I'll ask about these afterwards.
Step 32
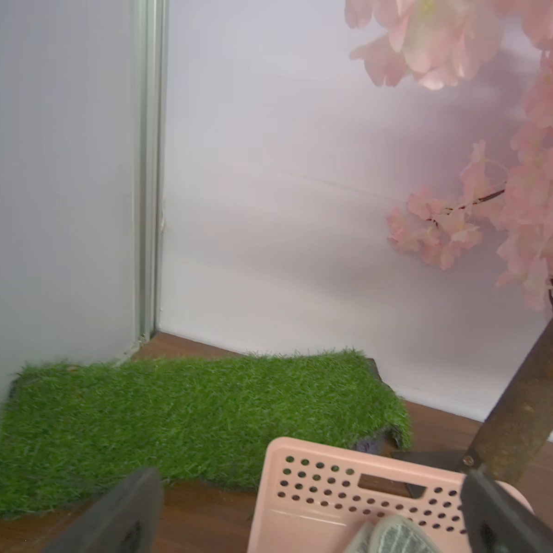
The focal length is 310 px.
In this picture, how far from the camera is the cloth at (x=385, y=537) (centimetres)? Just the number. 28.5
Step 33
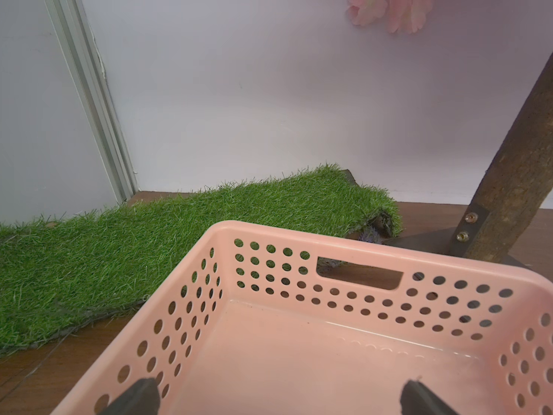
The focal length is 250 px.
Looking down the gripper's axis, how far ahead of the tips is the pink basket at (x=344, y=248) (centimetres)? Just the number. 12.3
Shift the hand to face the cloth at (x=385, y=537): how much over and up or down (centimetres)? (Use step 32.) 7.3 to the right, then 23.2 down
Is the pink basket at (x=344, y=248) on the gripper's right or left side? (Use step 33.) right
